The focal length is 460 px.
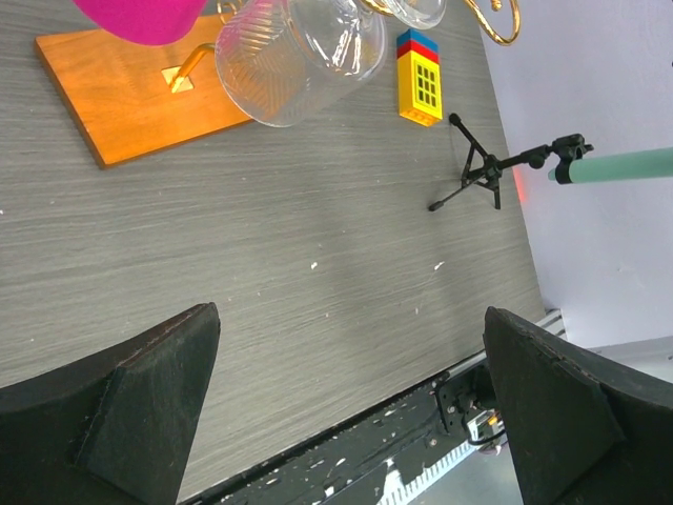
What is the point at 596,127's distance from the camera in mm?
782

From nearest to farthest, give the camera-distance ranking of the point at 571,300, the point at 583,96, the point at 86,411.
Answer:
the point at 86,411, the point at 583,96, the point at 571,300

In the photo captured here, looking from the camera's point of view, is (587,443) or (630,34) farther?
(630,34)

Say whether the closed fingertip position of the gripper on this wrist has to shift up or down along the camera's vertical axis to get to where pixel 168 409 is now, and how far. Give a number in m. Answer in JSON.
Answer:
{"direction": "down", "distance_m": 0.019}

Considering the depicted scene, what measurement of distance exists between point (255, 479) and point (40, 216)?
12.75 inches

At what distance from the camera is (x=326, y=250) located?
0.573 meters

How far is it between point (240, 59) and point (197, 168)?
0.890ft

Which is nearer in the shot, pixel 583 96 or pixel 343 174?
pixel 343 174

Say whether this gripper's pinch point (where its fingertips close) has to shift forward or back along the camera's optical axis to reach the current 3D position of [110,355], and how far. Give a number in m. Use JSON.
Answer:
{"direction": "back", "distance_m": 0.049}

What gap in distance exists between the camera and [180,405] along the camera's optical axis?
119 millimetres

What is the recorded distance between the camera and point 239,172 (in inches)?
20.39

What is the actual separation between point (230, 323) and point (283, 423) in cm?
12.6

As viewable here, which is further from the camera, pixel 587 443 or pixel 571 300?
pixel 571 300

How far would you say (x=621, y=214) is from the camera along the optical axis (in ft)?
2.545

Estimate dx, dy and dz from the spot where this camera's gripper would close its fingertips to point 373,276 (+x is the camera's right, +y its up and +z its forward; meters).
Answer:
(0.047, -0.013, 0.466)

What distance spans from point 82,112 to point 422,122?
1.585ft

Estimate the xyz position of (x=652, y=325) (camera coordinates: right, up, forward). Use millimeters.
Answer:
(556, -129, 767)

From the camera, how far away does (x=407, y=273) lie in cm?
65.5

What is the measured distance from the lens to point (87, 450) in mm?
79

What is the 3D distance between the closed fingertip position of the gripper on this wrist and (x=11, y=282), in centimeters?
35.2

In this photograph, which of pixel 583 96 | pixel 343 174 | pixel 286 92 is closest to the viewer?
pixel 286 92

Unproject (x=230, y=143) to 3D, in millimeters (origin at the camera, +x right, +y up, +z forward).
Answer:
(-119, 123, 518)

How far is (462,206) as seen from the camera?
760 mm

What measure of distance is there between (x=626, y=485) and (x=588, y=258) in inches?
34.57

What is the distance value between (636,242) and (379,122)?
0.502 m

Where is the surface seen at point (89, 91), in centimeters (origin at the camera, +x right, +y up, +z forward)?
(-22.3, 14.6, 41.9)

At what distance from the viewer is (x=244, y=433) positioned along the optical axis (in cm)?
47.3
